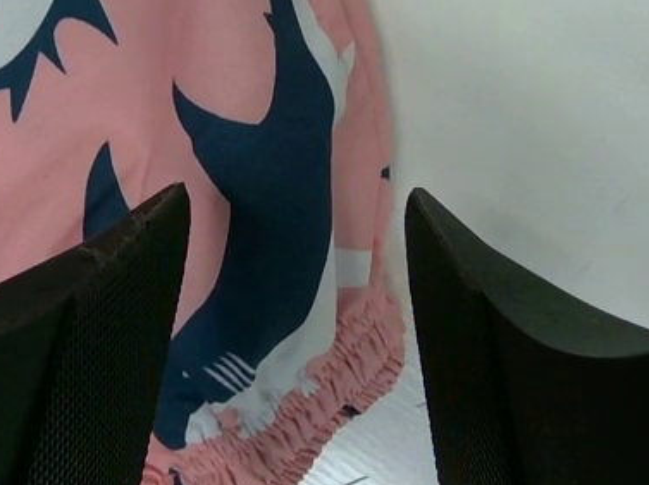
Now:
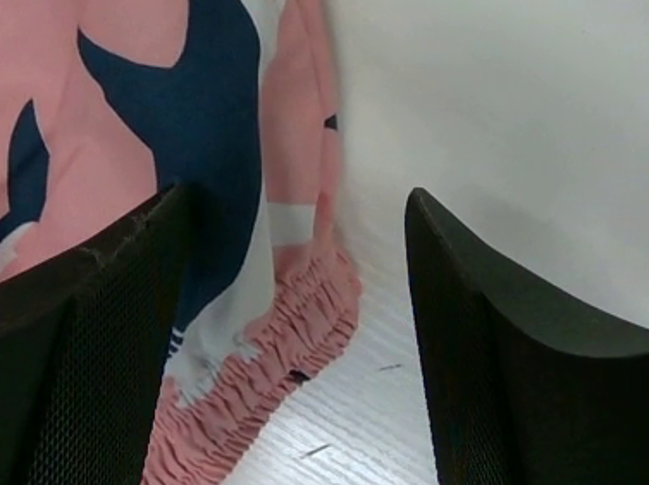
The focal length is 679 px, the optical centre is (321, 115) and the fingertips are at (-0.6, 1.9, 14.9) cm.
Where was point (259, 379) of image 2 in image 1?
[315, 412]
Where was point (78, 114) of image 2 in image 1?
[163, 162]
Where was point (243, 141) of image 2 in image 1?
[316, 193]
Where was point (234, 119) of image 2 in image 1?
[310, 173]
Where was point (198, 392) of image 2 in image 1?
[260, 424]
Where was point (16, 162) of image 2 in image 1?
[92, 200]
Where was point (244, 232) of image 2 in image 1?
[314, 277]
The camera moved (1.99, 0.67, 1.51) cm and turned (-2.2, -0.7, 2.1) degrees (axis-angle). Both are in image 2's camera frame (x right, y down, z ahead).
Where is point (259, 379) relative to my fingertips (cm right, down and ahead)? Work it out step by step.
Match in image 1: (315, 412)
Lens distortion: small
Corrected for the turn = (315, 412) rotated by (2.2, 0.7, -2.1) degrees = (334, 381)
Shift in x = 334 − 259 = 75 px
Pixels from centre = 334 − 321 = 13 px
Depth = (focal length × move right − pixels from centre × move ahead) / shift = (679 × 1.99 − 13 × 1.51) / 75 = (1351.21 − 19.63) / 75 = 1331.58 / 75 = 17.8 cm
Right of the camera = (x − centre x) × depth / focal length = (259 − 321) × 17.8 / 679 = -1.6 cm
Down from the camera = (y − centre y) × depth / focal length = (379 − 115) × 17.8 / 679 = 6.9 cm
Offset = (right, down, depth) − fingertips = (-1.6, 6.9, 17.8) − (-0.6, 1.9, 14.9) = (-1.0, 5.0, 2.9) cm
Between the fingers? no
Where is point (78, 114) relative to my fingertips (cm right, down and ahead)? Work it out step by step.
Match in image 1: (163, 162)
Lens distortion: small
Corrected for the turn = (163, 162) rotated by (2.2, 0.7, -2.1) degrees = (173, 141)
Shift in x = 173 − 78 = 95 px
Pixels from centre = 173 − 321 = -148 px
Depth = (focal length × move right − pixels from centre × move ahead) / shift = (679 × 1.99 − (-148) × 1.51) / 95 = (1351.21 − (-223.48)) / 95 = 1574.69 / 95 = 16.6 cm
Right of the camera = (x − centre x) × depth / focal length = (78 − 321) × 16.6 / 679 = -5.9 cm
Down from the camera = (y − centre y) × depth / focal length = (114 − 115) × 16.6 / 679 = 0.0 cm
Offset = (right, down, depth) − fingertips = (-5.9, 0.0, 16.6) − (-0.6, 1.9, 14.9) = (-5.3, -1.9, 1.7) cm
Between the fingers? no
